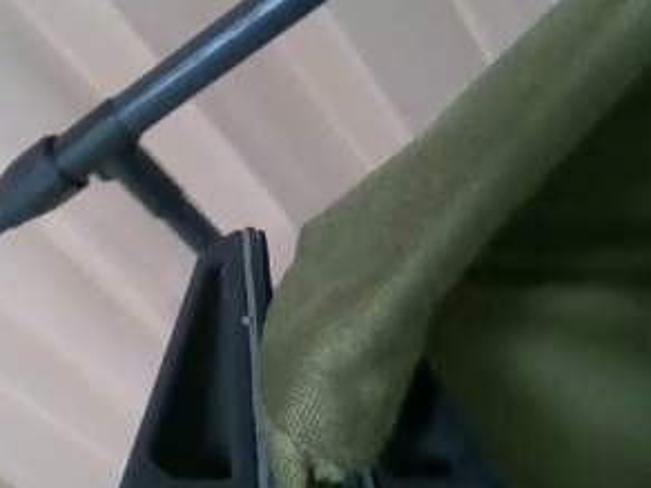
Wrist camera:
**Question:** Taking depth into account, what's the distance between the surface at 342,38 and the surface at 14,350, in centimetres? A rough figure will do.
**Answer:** Roughly 62 centimetres

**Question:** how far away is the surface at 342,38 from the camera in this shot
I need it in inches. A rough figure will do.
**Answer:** Roughly 28 inches

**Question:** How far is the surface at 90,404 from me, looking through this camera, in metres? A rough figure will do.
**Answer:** Roughly 1.04 metres

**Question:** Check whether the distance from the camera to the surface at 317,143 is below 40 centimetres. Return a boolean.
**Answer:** False

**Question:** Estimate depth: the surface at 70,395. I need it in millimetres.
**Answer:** Roughly 1024 millimetres

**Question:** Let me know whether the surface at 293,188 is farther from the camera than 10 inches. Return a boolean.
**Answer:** True

